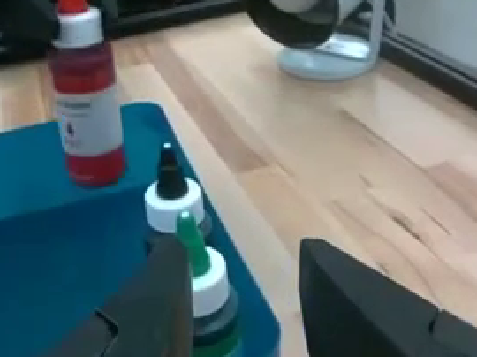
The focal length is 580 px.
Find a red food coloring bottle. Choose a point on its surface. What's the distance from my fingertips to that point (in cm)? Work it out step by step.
Where the fingertips would meet: pixel (247, 258), depth: about 10.9 cm
Red food coloring bottle: pixel (80, 59), depth: about 28.8 cm
Ahead = object depth - fingertip depth = 28.8 - 10.9 = 17.9 cm
Right of the fingertips: about -6.6 cm
Down from the fingertips: about -7.0 cm
Distance = sqrt(ahead^2 + right^2 + down^2) = sqrt(17.9^2 + (-6.6)^2 + (-7.0)^2) = 20.3 cm
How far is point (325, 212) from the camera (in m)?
0.41
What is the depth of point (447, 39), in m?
2.95
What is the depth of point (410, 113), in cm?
51.1
